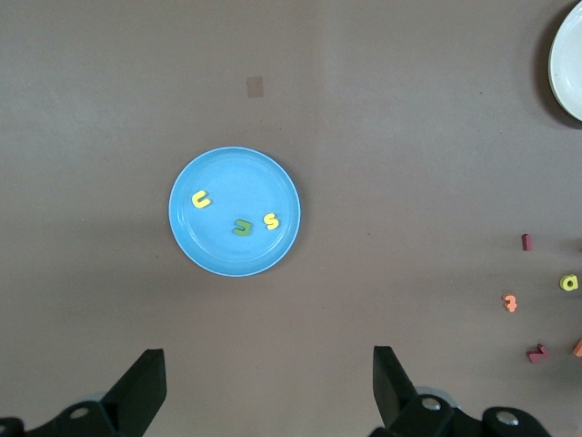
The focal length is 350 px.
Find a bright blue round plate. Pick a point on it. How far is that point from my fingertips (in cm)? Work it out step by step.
Where the fingertips would meet: at (271, 355), depth ≈ 16.4 cm
Bright blue round plate: at (235, 208), depth ≈ 55.1 cm
Ahead = object depth - fingertip depth = 55.1 - 16.4 = 38.7 cm
Right of the fingertips ≈ -8.1 cm
Down from the fingertips ≈ -8.3 cm
Distance = √(ahead² + right² + down²) = √(38.7² + (-8.1)² + (-8.3)²) = 40.4 cm
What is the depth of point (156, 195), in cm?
54.9
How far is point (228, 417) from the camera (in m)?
0.622
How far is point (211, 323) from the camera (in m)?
0.589
